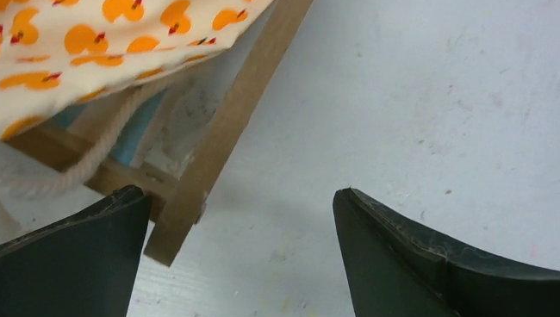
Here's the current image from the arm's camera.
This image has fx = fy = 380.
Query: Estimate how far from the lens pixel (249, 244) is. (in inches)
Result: It's roughly 11.2 inches from the lens.
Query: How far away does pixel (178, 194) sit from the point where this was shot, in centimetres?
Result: 13.4 centimetres.
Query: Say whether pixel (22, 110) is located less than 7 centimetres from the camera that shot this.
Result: No
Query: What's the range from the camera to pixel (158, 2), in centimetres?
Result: 14.8 centimetres, roughly.
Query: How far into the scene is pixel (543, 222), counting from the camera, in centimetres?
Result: Roughly 32.6 centimetres from the viewpoint.
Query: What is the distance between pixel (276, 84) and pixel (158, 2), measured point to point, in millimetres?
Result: They're about 154 millimetres apart.
